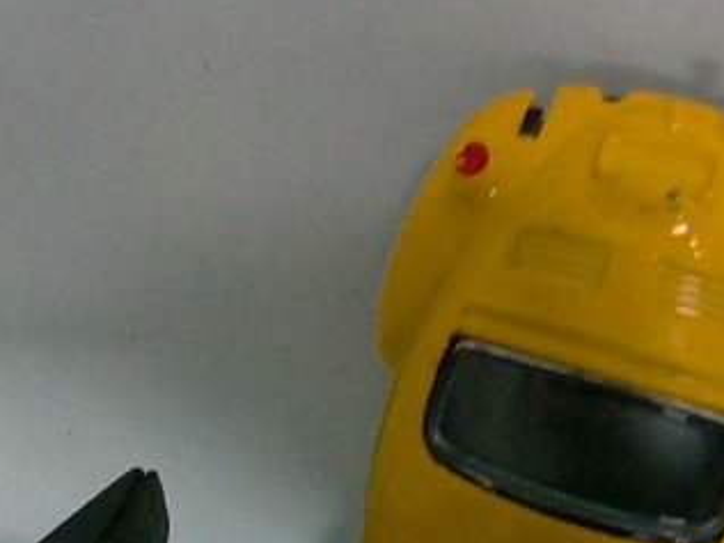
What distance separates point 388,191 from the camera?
10.6cm

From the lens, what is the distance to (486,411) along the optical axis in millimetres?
77

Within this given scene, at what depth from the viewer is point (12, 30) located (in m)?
0.117

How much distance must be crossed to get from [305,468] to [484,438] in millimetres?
63

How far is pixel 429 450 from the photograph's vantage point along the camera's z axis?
0.263 ft

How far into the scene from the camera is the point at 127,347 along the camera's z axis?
0.138 meters

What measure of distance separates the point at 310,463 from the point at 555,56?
71 millimetres

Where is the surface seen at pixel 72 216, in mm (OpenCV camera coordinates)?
(-39, -7, 128)

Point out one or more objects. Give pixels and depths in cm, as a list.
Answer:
- yellow beetle toy [612, 477]: 7.3 cm

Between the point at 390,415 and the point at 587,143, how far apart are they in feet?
0.101

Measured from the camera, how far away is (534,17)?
0.091m

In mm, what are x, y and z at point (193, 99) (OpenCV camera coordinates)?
(-20, -20, 111)

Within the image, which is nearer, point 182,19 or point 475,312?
point 475,312

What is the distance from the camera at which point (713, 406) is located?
0.072 meters

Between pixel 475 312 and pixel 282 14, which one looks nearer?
pixel 475 312

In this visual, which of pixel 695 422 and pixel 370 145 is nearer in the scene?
pixel 695 422

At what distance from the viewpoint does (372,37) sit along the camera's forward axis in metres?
0.098

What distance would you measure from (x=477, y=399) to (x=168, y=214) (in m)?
0.059
